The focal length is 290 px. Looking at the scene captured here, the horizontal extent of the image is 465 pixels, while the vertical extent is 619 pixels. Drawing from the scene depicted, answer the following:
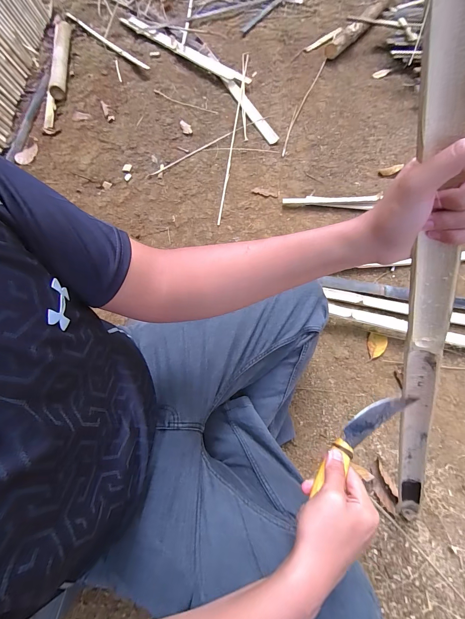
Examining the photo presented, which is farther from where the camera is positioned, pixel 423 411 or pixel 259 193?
pixel 259 193

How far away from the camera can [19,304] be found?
21.9 centimetres

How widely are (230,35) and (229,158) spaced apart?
0.815 metres

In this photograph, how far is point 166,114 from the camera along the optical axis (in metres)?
1.174

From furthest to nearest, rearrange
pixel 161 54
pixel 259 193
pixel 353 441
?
pixel 161 54 > pixel 259 193 > pixel 353 441

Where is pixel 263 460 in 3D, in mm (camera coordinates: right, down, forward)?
(56, 270, 514)

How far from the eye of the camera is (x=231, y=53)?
1330 millimetres

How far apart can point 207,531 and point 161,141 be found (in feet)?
4.027

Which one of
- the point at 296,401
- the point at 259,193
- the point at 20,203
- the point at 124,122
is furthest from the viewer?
the point at 124,122

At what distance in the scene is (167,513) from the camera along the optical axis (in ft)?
1.348

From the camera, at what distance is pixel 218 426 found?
576 millimetres

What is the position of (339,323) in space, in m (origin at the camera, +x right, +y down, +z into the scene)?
(0.292, 0.038, 0.783)

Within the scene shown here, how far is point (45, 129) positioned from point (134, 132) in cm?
36.4

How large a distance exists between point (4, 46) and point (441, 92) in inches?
73.88

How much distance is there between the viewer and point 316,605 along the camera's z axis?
26.3 centimetres

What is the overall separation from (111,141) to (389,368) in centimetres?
124.1

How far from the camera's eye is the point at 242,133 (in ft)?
3.582

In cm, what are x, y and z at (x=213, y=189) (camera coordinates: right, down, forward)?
(-6.7, -41.9, 100.0)

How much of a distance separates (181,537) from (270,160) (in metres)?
1.088

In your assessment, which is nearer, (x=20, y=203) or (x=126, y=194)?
(x=20, y=203)

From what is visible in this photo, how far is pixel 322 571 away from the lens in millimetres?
269

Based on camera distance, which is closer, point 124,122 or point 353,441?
point 353,441

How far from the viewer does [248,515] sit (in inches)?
16.45
